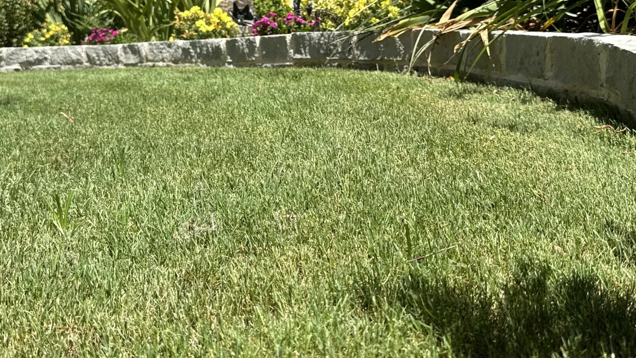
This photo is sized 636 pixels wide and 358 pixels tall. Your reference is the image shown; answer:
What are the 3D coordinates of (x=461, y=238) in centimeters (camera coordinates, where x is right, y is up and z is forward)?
(45, -19, 194)

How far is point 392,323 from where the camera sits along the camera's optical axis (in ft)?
4.84

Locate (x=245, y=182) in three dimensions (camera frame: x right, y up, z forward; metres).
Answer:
(-0.31, -0.01, 2.63)

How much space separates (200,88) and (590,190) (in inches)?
154

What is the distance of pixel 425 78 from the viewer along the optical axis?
5552 millimetres

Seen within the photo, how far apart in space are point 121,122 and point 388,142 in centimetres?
190

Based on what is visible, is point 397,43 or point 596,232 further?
point 397,43

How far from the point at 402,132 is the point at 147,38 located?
7217 millimetres

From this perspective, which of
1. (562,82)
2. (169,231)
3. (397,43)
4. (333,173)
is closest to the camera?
(169,231)

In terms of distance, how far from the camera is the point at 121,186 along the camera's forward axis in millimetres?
2649

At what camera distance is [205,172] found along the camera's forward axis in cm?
281

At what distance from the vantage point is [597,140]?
308 centimetres

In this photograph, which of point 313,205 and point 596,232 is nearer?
point 596,232

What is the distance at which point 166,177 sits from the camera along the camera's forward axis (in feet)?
8.97

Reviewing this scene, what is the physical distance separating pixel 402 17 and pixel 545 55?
2115mm

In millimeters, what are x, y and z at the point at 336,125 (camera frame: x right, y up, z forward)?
(110, 319, 3710)

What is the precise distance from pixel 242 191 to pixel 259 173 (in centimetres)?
26

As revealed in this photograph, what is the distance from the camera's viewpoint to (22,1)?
374 inches

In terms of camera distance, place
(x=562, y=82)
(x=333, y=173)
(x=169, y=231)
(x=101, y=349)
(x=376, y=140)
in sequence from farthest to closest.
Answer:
(x=562, y=82), (x=376, y=140), (x=333, y=173), (x=169, y=231), (x=101, y=349)

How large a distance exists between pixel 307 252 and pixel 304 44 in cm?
575

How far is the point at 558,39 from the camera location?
4224mm

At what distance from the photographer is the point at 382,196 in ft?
7.83
